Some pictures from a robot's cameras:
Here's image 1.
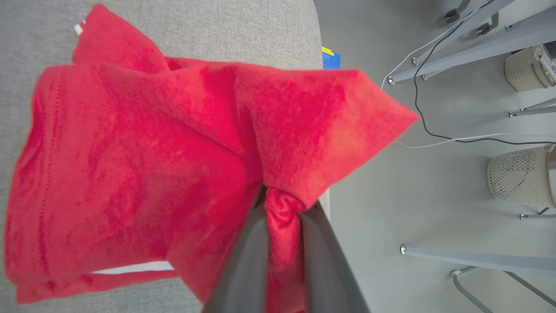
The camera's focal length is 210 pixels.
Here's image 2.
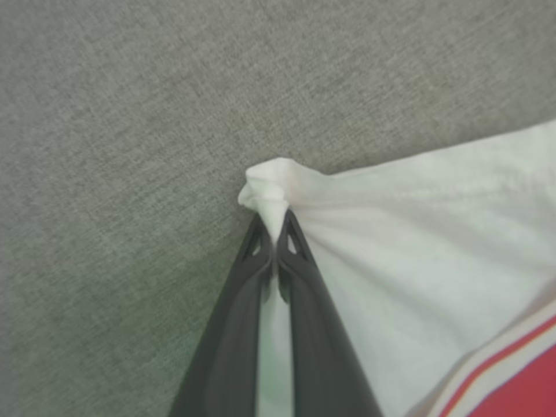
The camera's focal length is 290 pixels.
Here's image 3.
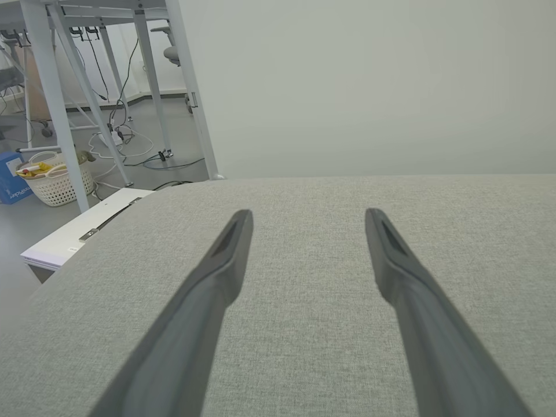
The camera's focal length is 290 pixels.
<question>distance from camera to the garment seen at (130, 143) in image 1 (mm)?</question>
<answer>Depth: 127 mm.</answer>
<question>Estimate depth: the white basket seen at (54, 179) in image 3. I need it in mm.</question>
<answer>Around 1207 mm.</answer>
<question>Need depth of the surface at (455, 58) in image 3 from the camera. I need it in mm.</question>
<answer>Roughly 503 mm.</answer>
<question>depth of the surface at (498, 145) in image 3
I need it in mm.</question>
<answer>That's 572 mm.</answer>
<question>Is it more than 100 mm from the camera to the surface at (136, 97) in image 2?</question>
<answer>no</answer>
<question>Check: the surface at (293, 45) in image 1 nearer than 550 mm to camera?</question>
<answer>yes</answer>
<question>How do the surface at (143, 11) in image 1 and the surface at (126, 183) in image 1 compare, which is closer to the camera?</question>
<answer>That would be the surface at (126, 183) in image 1.</answer>
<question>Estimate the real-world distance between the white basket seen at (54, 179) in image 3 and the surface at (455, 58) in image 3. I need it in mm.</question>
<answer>Just about 1460 mm.</answer>
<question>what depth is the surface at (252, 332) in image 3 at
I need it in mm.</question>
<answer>The depth is 231 mm.</answer>
